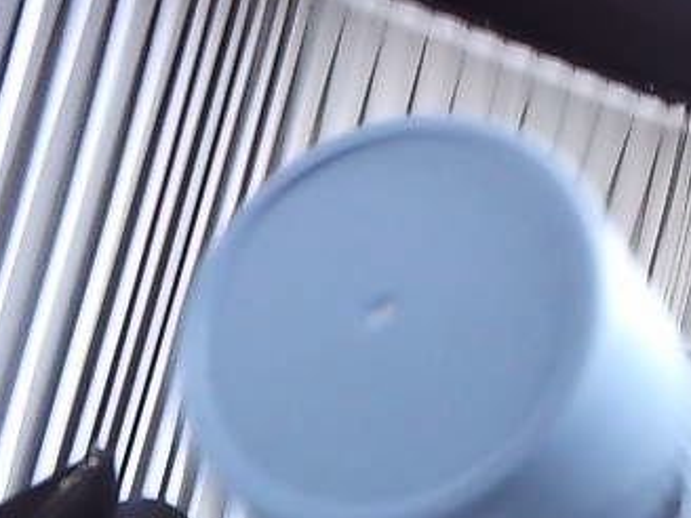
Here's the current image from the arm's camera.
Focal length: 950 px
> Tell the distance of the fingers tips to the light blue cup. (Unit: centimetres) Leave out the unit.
2.2
